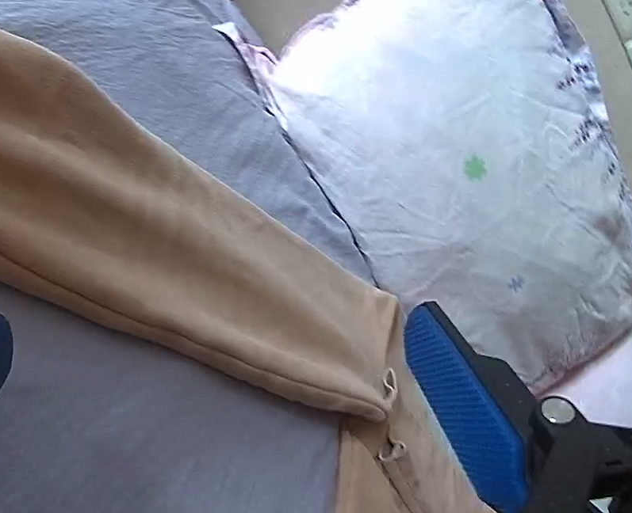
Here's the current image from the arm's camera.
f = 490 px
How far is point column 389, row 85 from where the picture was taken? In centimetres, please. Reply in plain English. The estimated depth of point column 389, row 85 from the camera is 42.7 centimetres.
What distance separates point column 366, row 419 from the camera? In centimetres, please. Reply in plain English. Point column 366, row 419 appears at a camera distance of 31.3 centimetres.
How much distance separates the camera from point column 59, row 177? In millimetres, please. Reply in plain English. The distance from the camera to point column 59, row 177 is 163 millimetres.
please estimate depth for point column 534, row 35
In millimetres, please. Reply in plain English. Point column 534, row 35 has a depth from the camera of 448 millimetres.
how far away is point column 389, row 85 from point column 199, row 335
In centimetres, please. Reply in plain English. Point column 199, row 335 and point column 389, row 85 sit about 31.4 centimetres from each other.
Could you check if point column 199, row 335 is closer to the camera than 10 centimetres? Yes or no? no
